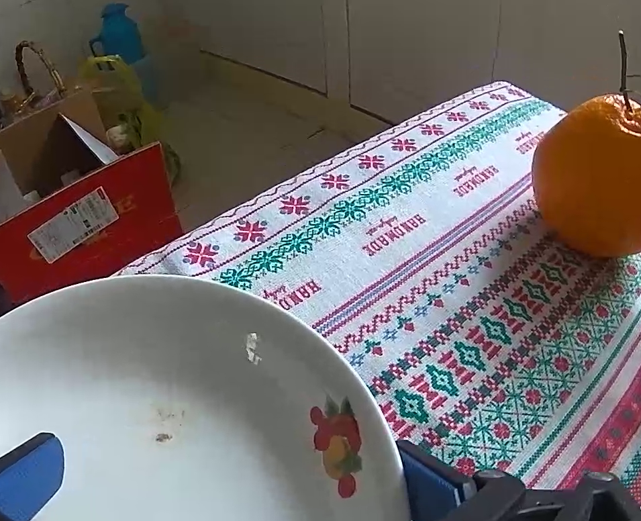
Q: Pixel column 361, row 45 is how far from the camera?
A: 1.110 meters
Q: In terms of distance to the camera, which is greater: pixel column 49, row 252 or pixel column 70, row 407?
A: pixel column 49, row 252
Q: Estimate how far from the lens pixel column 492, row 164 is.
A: 0.284 meters
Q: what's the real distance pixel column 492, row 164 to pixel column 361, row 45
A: 0.940 meters
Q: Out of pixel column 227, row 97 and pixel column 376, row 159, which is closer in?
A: pixel column 376, row 159
